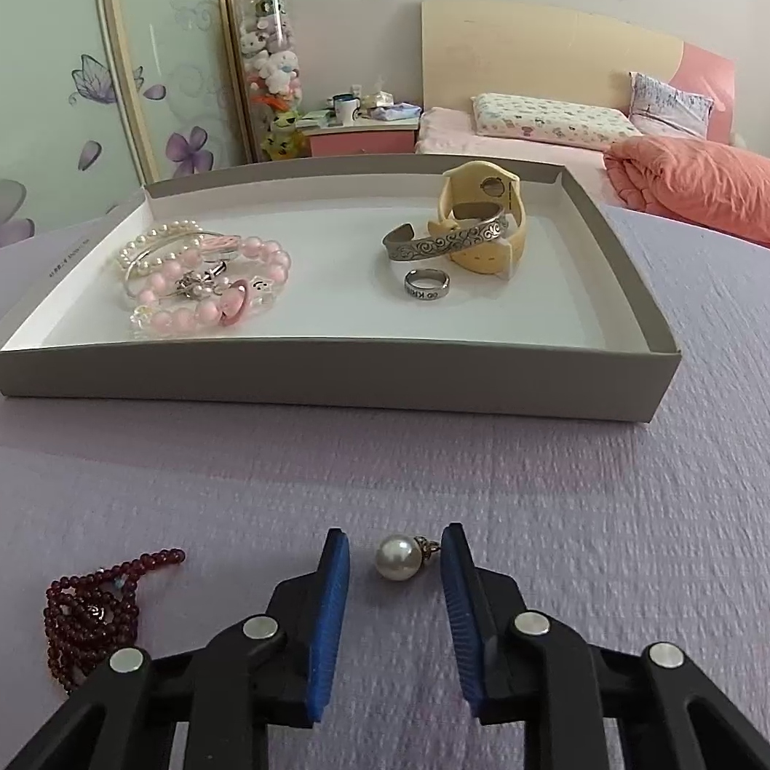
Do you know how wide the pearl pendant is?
14 millimetres

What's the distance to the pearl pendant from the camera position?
119 millimetres

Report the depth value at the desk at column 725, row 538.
122 millimetres

